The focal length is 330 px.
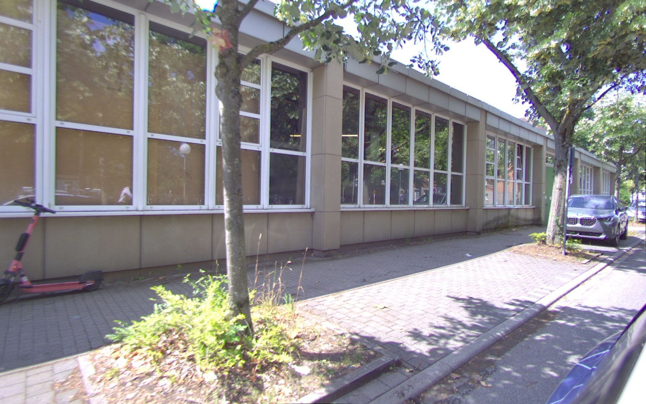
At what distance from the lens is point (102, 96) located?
513 cm

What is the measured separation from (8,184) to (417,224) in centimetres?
932

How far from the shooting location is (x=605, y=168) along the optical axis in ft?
99.5

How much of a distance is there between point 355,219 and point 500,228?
918 cm

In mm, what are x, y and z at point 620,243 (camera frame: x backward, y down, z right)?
(-10845, 1412, 9799)

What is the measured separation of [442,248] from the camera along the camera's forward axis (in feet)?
29.8

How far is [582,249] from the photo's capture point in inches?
345

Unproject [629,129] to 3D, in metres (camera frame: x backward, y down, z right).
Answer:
(-14.14, -2.81, 13.15)

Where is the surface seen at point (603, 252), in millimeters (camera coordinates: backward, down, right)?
(-8785, 1377, 7482)

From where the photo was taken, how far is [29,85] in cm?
458

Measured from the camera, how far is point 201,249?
591cm

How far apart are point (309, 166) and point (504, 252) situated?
5479 mm

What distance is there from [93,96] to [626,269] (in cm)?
1076

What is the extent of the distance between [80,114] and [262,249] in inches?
147

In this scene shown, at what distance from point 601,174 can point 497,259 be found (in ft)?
90.7

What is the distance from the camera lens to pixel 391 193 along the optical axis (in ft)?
31.4

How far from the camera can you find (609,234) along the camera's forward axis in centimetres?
1064

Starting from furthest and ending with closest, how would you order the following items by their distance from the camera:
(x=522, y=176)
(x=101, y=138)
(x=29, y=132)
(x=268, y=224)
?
1. (x=522, y=176)
2. (x=268, y=224)
3. (x=101, y=138)
4. (x=29, y=132)

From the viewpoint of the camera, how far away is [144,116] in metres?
5.43

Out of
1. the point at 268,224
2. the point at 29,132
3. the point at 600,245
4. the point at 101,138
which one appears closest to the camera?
the point at 29,132

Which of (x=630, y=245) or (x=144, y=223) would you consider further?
(x=630, y=245)

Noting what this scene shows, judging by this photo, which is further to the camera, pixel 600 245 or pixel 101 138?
pixel 600 245

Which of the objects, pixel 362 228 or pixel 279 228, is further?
pixel 362 228
